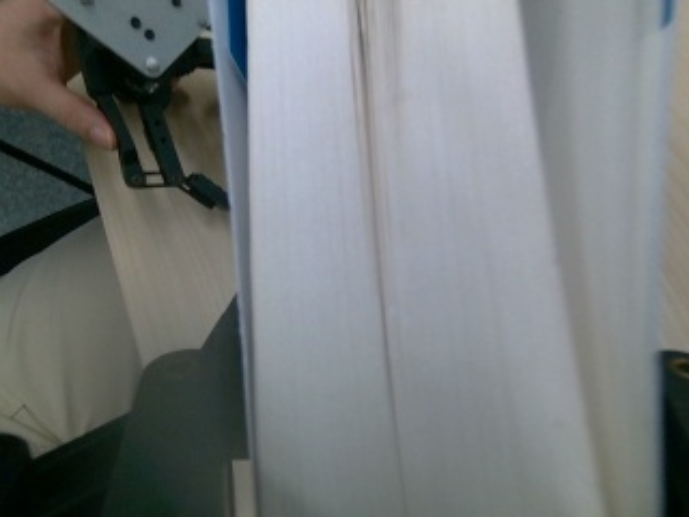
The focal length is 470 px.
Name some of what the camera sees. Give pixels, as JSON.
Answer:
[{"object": "pale pages", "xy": [446, 268]}]

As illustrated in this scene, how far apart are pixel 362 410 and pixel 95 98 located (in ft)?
0.890

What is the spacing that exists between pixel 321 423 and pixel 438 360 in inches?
0.68

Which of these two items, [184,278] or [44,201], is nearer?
[184,278]

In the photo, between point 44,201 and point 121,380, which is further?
point 44,201

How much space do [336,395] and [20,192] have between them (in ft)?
4.452

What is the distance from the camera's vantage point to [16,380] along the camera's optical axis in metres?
0.383

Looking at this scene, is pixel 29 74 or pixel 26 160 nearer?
pixel 29 74

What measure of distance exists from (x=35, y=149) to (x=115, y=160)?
1.045 metres

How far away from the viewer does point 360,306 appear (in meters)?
0.063

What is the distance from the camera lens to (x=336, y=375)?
62 mm

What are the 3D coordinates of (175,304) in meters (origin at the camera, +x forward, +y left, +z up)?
(0.315, 0.112, -0.031)

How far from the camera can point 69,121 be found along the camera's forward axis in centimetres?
26.6

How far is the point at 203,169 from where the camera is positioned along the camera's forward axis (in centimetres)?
33.9

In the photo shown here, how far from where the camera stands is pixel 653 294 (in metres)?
0.270

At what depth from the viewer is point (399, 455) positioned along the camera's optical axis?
60mm

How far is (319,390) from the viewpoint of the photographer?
0.062 m

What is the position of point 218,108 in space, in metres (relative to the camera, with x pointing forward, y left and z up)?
(0.352, 0.094, 0.112)
